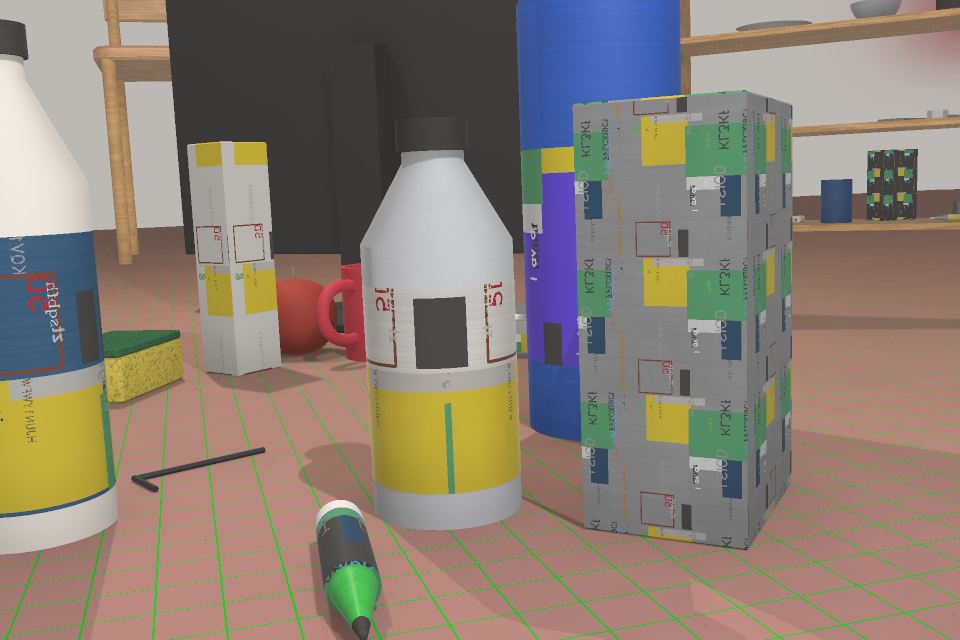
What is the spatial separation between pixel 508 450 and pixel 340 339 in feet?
1.29

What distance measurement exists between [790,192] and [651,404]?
0.390 feet

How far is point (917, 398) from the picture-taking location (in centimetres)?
59.1

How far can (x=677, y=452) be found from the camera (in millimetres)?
369

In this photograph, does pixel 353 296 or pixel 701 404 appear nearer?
pixel 701 404

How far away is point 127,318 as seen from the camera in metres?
1.15

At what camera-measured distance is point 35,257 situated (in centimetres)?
38.2

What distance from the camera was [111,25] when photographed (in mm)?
2408

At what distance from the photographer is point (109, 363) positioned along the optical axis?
66.4 cm

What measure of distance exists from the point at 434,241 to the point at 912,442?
0.913 ft

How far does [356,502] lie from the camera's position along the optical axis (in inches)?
17.19

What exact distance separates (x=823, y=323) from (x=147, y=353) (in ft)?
1.92

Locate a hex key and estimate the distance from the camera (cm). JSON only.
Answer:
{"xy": [190, 466], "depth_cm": 49.9}

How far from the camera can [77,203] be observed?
39.8 cm

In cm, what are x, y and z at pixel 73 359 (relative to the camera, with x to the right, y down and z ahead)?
(-16.4, 1.6, 39.7)

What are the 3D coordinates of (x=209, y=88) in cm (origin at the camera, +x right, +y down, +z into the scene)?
(-30.4, -26.0, 110.5)

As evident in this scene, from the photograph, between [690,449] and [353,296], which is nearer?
[690,449]

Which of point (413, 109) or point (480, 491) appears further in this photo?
point (413, 109)
